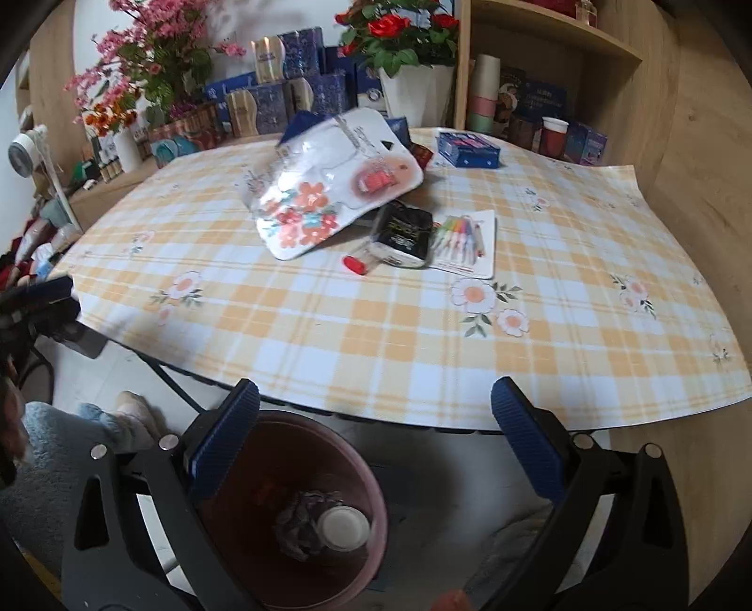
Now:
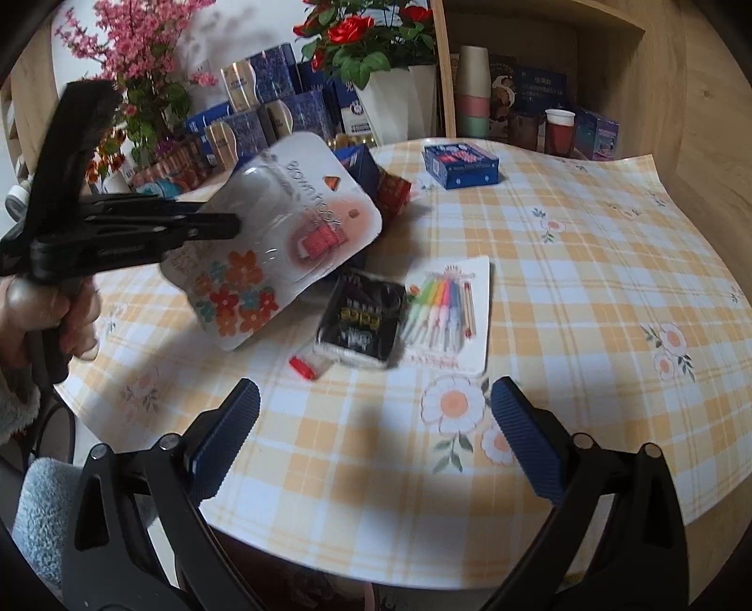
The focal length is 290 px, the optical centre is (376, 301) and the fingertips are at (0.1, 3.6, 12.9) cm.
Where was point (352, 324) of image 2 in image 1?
[399, 232]
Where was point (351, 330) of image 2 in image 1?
[398, 236]
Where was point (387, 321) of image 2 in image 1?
[423, 234]
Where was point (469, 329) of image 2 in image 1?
[480, 251]
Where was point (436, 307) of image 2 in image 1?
[457, 233]
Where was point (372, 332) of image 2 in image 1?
[414, 239]
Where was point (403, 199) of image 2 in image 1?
[426, 165]
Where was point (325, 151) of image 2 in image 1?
[382, 123]
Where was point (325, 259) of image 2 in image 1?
[379, 194]
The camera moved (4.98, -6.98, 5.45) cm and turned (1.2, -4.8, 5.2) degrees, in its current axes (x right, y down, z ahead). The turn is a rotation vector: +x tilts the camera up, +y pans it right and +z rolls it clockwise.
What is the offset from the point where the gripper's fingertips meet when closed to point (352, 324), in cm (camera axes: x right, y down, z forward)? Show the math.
Match in image 1: (399, 232)
Lens distortion: small
With the camera's turn undone = (399, 232) rotated by (-1.2, 4.8, -5.2) degrees = (417, 235)
Disparity in y = 235 - 324 = -89 px
Pixels from centre = 235 - 301 = -66 px
Depth = (focal length · move down - pixels from centre · move ahead) / disparity = (290 · (-6.98) - (-66) · 5.45) / (-89) = (-2024.2 - (-359.7)) / (-89) = -1664.5 / (-89) = 18.7 cm
Right of the camera = (x - centre x) · depth / focal length = (352 - 376) · 18.7 / 290 = -1.5 cm
Down from the camera = (y - centre y) · depth / focal length = (324 - 301) · 18.7 / 290 = 1.5 cm
From the fingertips = (right, down, depth) - fingertips = (-1.5, 1.5, 18.7) - (0.1, 3.6, 12.9) = (-1.6, -2.1, 5.8) cm
Between the fingers? no
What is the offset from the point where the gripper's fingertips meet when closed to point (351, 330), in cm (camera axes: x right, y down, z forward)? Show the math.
Match in image 1: (398, 236)
Lens distortion: small
With the camera's turn undone = (398, 236) rotated by (-1.2, 4.8, -5.2) degrees = (417, 239)
Disparity in y = 239 - 330 = -91 px
Pixels from centre = 239 - 301 = -62 px
Depth = (focal length · move down - pixels from centre · move ahead) / disparity = (290 · (-6.98) - (-62) · 5.45) / (-91) = (-2024.2 - (-337.9)) / (-91) = -1686.3 / (-91) = 18.5 cm
Right of the camera = (x - centre x) · depth / focal length = (351 - 376) · 18.5 / 290 = -1.6 cm
Down from the camera = (y - centre y) · depth / focal length = (330 - 301) · 18.5 / 290 = 1.9 cm
From the fingertips = (right, down, depth) - fingertips = (-1.6, 1.9, 18.5) - (0.1, 3.6, 12.9) = (-1.7, -1.7, 5.6) cm
Between the fingers? no
